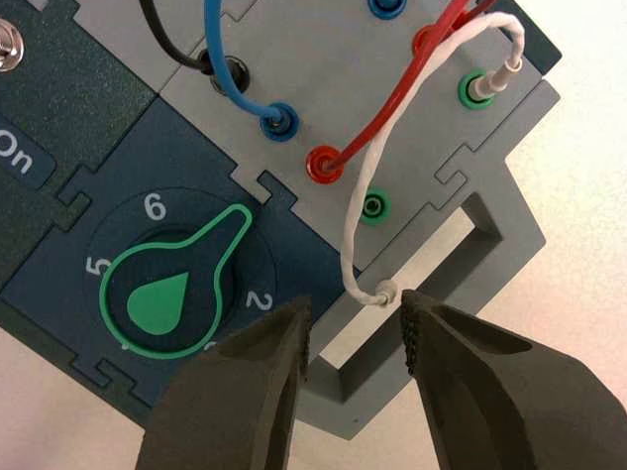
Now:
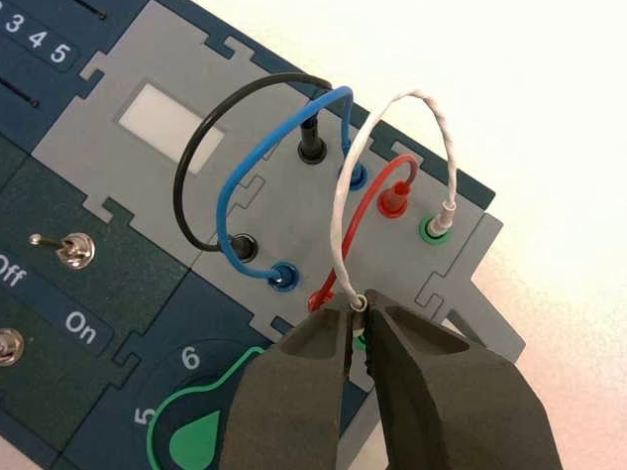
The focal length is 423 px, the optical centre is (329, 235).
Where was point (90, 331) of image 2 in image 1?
[25, 158]
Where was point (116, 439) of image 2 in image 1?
[64, 287]
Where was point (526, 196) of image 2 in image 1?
[569, 73]
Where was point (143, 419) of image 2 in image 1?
[95, 270]
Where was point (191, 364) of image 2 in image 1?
[156, 214]
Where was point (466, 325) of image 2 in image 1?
[487, 215]
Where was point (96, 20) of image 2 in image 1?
out of view
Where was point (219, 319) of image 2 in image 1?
[193, 165]
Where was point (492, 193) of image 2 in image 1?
[558, 54]
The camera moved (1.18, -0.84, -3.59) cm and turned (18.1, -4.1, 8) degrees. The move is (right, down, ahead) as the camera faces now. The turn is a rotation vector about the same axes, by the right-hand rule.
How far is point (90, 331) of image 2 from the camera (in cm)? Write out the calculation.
Match in image 1: (25, 158)
Lens distortion: small
Corrected for the turn = (25, 158) rotated by (-18.1, 4.1, -8) degrees = (68, 332)
Disparity in x = 68 - 90 = -22 px
Pixels from centre = 68 - 329 = -261 px
Depth = (focal length · move right - pixels from centre · move ahead) / disparity = (423 · 1.18 - (-261) · (-3.59)) / (-22) = (499.14 - 936.99) / (-22) = -437.85 / (-22) = 19.9 cm
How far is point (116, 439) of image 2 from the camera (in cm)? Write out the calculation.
Match in image 1: (64, 287)
Lens distortion: small
Corrected for the turn = (64, 287) rotated by (-18.1, 4.1, -8) degrees = (99, 466)
Disparity in y = 466 - 439 = 27 px
Pixels from centre = 466 - 235 = 231 px
Depth = (focal length · move down - pixels from centre · move ahead) / disparity = (423 · (-0.84) - 231 · (-3.59)) / 27 = (-355.32 - (-829.29)) / 27 = 473.97 / 27 = 17.6 cm
